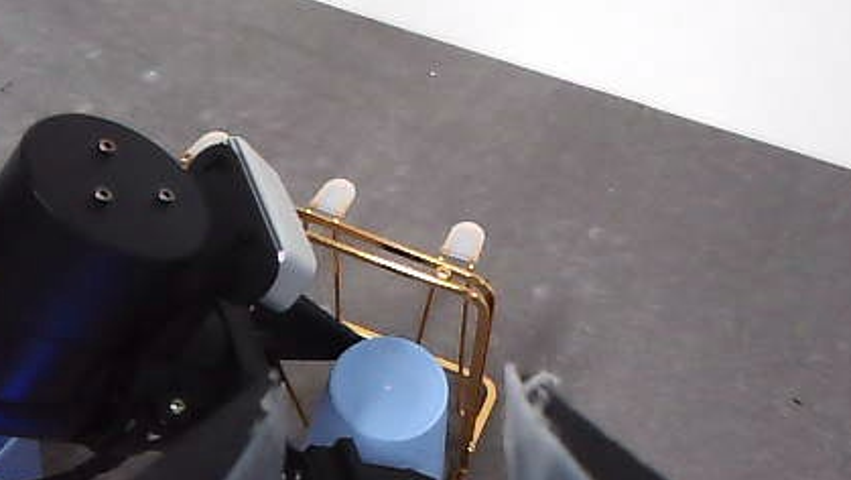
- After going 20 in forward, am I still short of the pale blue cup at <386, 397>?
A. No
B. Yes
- A.
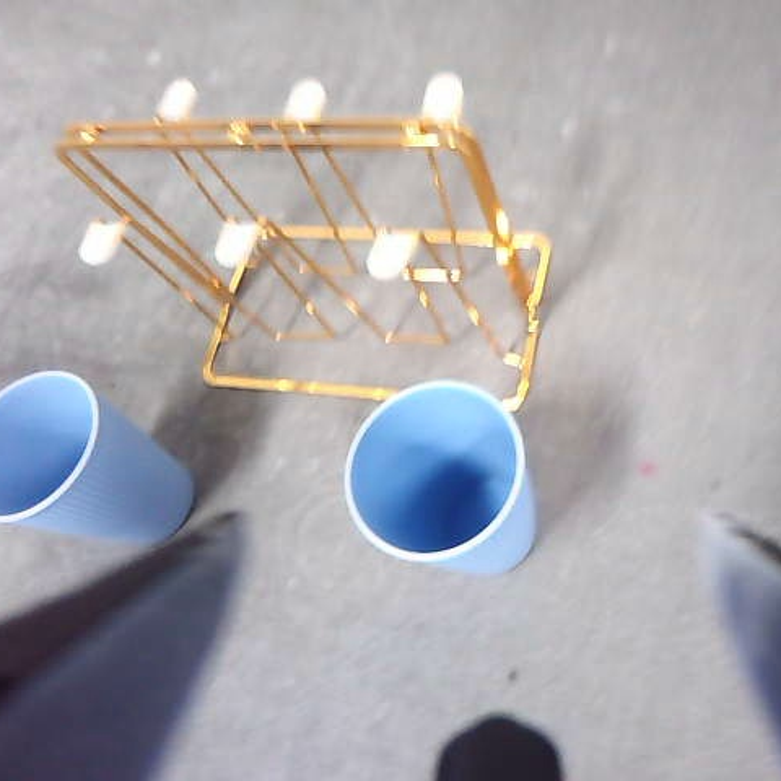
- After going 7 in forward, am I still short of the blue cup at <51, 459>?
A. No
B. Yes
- B.
